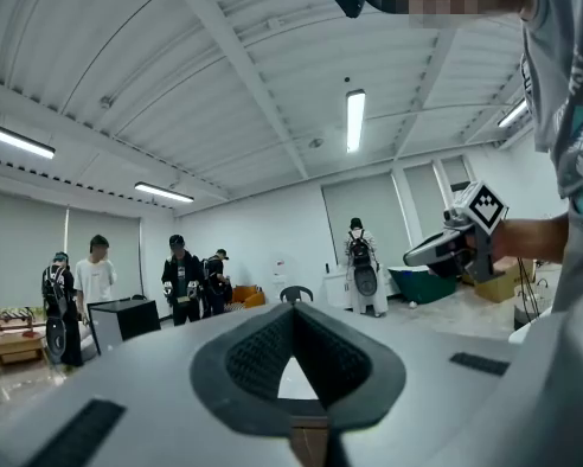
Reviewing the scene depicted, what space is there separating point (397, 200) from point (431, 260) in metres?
3.583

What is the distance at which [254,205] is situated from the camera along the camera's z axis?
379.8 centimetres

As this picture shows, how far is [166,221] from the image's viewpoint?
4080 mm

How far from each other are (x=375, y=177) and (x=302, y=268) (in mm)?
2369

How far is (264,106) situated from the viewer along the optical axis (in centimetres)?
141.7

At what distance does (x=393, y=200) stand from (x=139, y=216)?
556.7cm

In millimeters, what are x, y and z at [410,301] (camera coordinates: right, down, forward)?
(1986, 1180, 2597)

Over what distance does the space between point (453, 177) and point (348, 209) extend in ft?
8.113

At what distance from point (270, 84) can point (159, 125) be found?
130.1 cm

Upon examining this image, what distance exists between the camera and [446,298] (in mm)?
2288

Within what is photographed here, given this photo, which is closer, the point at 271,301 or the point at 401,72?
the point at 401,72

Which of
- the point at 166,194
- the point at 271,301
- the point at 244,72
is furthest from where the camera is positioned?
the point at 271,301

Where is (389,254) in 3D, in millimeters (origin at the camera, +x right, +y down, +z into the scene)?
(1891, 427, 3202)

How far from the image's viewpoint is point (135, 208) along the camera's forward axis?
323.4 cm

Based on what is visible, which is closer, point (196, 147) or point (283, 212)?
point (196, 147)

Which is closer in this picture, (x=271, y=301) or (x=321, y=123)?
(x=321, y=123)

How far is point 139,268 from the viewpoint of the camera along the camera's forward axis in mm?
3308

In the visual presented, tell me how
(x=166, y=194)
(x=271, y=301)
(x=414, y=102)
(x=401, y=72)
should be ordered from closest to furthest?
(x=401, y=72) < (x=414, y=102) < (x=166, y=194) < (x=271, y=301)

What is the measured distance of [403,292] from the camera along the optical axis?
2684 mm

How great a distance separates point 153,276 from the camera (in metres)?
3.513

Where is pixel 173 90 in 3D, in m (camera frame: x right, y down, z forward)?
(-1.082, -1.274, 1.134)

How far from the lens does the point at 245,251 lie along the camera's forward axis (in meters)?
3.777

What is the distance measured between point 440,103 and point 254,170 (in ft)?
10.556
